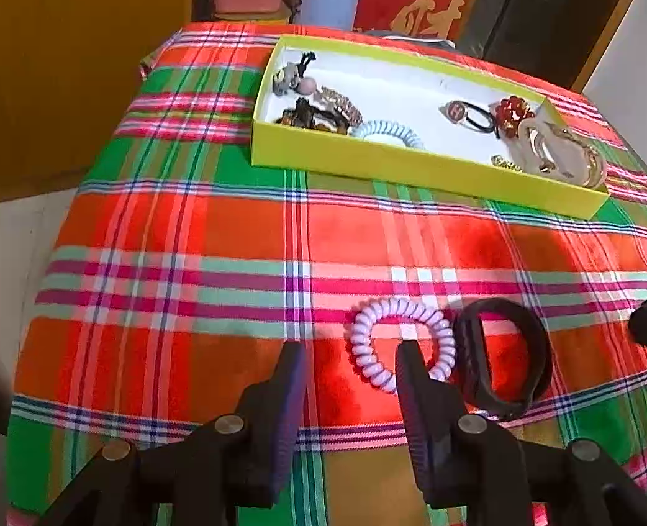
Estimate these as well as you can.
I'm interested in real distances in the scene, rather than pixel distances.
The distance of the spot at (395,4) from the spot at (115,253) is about 1157 millimetres.
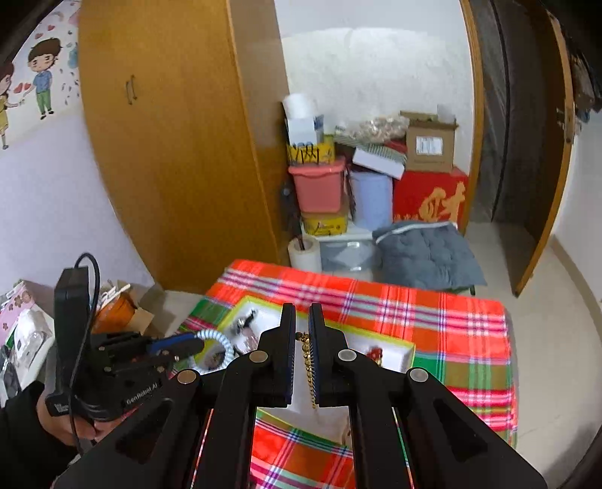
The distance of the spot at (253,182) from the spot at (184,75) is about 420 millimetres.
